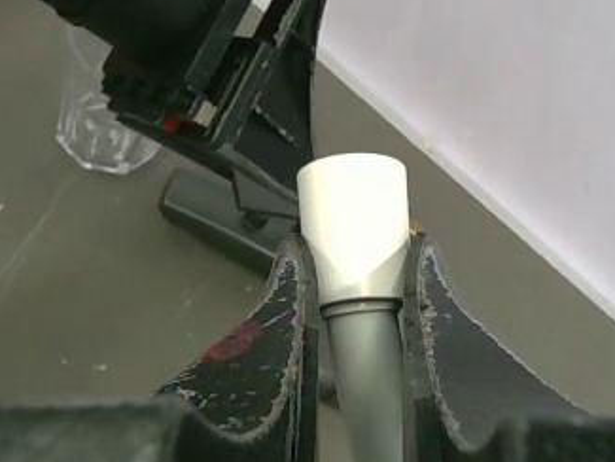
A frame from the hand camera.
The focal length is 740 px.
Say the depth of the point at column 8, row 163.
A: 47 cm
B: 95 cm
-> A
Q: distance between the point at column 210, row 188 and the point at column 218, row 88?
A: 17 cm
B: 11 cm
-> A
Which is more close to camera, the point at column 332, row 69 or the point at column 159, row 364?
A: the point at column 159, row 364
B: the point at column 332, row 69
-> A
